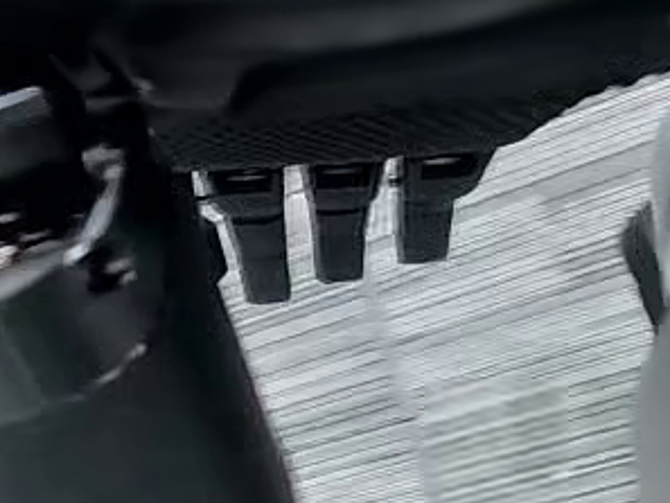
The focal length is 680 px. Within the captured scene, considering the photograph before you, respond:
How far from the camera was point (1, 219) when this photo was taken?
0.07 meters

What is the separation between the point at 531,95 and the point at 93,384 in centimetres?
5.0

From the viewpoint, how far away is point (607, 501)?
56.7 centimetres

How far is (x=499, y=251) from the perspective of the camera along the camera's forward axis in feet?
2.06

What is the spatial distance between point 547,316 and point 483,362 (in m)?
0.07

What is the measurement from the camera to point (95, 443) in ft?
0.23

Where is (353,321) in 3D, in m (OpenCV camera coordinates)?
(0.016, 0.066, 0.641)

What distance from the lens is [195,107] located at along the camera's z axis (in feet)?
0.20

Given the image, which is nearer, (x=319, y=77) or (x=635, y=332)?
(x=319, y=77)

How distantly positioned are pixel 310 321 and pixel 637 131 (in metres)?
0.32

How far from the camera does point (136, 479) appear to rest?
0.07m

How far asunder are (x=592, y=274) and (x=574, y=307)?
3.2 centimetres

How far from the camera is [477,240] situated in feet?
2.08

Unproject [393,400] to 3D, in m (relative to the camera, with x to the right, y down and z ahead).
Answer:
(0.054, 0.136, 0.617)

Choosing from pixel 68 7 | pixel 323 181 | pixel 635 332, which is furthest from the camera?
pixel 635 332

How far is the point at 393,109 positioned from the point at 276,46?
0.02 meters

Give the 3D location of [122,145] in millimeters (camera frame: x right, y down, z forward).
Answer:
(-20, -10, 64)

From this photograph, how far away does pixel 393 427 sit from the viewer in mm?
612

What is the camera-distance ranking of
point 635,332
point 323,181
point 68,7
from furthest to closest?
point 635,332 → point 323,181 → point 68,7

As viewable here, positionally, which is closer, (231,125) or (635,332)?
(231,125)

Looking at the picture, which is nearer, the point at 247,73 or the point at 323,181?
the point at 247,73

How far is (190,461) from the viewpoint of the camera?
7.5 centimetres
